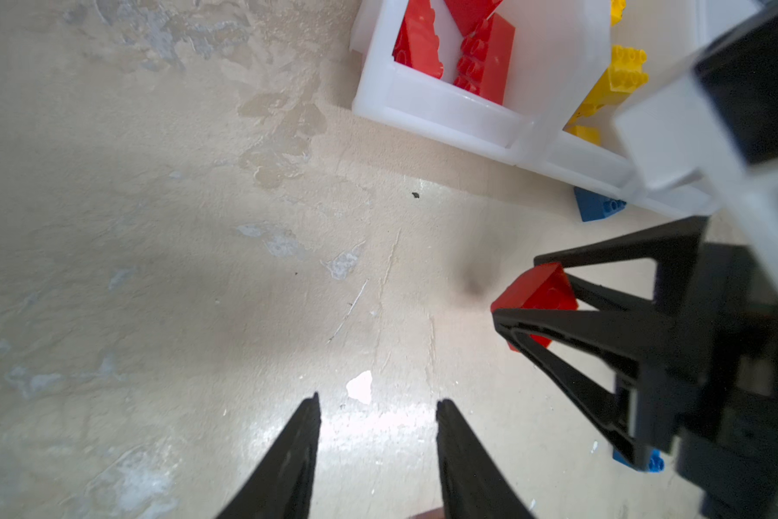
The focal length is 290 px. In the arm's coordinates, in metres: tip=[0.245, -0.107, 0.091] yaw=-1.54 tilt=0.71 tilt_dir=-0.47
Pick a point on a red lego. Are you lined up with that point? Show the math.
Red lego: pixel (542, 290)
Going straight down, the gripper lands at: (325, 366)
Gap right in the picture ≈ 0.113 m
Gap up in the picture ≈ 0.040 m
Picture right, in the arm's axes = (cos(yaw), sin(yaw)) = (cos(-1.54), sin(-1.54)) = (0.031, -1.000)
Picture up, in the arm's axes = (-sin(yaw), cos(yaw)) = (1.000, 0.031)
Move = gap right × picture right + gap up × picture up = 0.113 × (0.031, -1.000) + 0.040 × (1.000, 0.031) = (0.044, -0.112) m
New position = tip + move = (0.245, -0.107) + (0.044, -0.112) = (0.289, -0.219) m
Distance to move = √(0.044² + (-0.112)²) = 0.120 m
Lined up (within 0.02 m)? 0.120 ≥ 0.02, so no
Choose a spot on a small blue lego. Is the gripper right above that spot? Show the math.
Small blue lego: pixel (597, 206)
Going straight down, the gripper lands at: (325, 366)
Gap right in the picture ≈ 0.231 m
Gap up in the picture ≈ 0.108 m
Picture right, in the arm's axes = (cos(yaw), sin(yaw)) = (cos(-1.54), sin(-1.54)) = (0.031, -1.000)
Picture up, in the arm's axes = (-sin(yaw), cos(yaw)) = (1.000, 0.031)
Move = gap right × picture right + gap up × picture up = 0.231 × (0.031, -1.000) + 0.108 × (1.000, 0.031) = (0.115, -0.228) m
New position = tip + move = (0.245, -0.107) + (0.115, -0.228) = (0.360, -0.335) m
Distance to move = √(0.115² + (-0.228)²) = 0.255 m
Lined up (within 0.02 m)? 0.255 ≥ 0.02, so no
